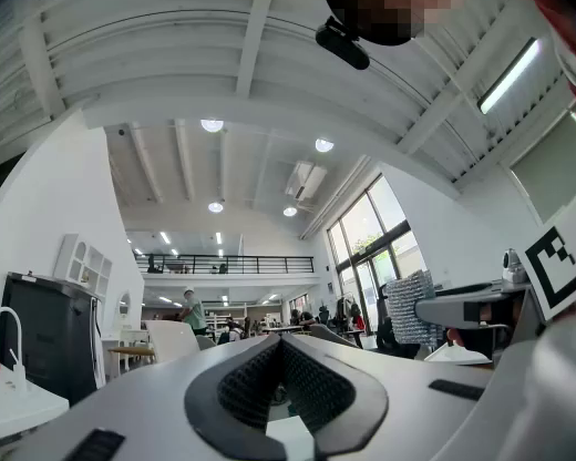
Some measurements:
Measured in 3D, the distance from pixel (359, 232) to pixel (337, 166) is 6.6 ft.
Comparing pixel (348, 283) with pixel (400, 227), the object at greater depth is pixel (348, 283).
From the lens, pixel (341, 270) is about 17.5 ft away.
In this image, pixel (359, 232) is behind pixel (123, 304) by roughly 8.8 ft.
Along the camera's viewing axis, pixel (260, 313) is 18.2 ft out.
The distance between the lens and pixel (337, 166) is 15.9 ft.
